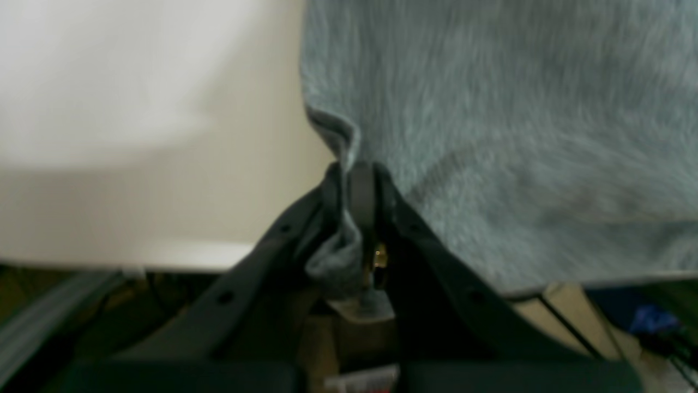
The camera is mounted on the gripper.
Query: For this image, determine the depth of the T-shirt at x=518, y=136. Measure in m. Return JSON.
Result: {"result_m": 0.15}
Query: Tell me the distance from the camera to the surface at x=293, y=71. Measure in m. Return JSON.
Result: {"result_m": 0.15}
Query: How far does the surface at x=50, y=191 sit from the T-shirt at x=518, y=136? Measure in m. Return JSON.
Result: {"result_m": 0.28}
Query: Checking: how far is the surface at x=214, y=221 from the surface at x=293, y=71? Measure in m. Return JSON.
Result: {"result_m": 0.10}
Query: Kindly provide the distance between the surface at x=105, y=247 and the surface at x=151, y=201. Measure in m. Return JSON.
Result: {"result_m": 0.05}
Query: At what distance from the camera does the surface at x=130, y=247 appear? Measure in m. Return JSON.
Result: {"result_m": 0.19}
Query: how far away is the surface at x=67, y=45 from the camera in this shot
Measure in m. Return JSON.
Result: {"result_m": 0.15}
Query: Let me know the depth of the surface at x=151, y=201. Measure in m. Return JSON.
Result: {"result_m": 0.18}
